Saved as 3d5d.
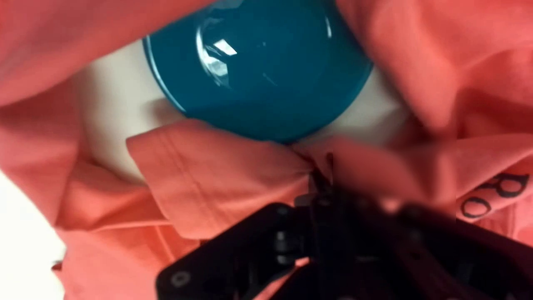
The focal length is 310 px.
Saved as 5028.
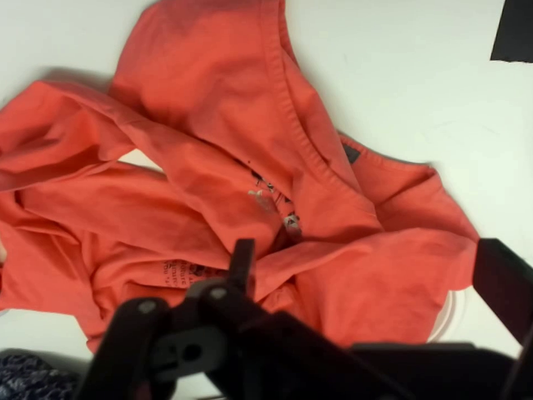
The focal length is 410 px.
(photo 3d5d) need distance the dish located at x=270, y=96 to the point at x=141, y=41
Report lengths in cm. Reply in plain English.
~6.5 cm
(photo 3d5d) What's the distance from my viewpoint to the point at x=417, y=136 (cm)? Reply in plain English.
The depth is 15.9 cm.
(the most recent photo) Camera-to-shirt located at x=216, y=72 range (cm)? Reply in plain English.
32.1 cm.
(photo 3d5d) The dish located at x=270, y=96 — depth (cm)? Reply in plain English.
The dish located at x=270, y=96 sits about 15.0 cm away.
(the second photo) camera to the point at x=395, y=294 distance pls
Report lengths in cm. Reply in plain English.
It's 33.8 cm away.
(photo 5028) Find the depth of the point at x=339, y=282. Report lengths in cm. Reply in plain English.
33.2 cm or so.
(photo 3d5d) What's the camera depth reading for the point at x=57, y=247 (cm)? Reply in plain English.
Roughly 21.6 cm.
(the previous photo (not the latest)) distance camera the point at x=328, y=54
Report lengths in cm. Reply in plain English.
13.9 cm.
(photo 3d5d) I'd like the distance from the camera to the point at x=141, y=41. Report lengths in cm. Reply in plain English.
About 14.0 cm from the camera.
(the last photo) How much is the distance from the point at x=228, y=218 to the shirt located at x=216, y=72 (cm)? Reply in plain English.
Estimated: 11.8 cm.
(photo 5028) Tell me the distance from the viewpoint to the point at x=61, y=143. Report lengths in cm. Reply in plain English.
Roughly 35.2 cm.
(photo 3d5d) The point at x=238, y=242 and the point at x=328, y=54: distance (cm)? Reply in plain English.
Best guess: 9.2 cm.
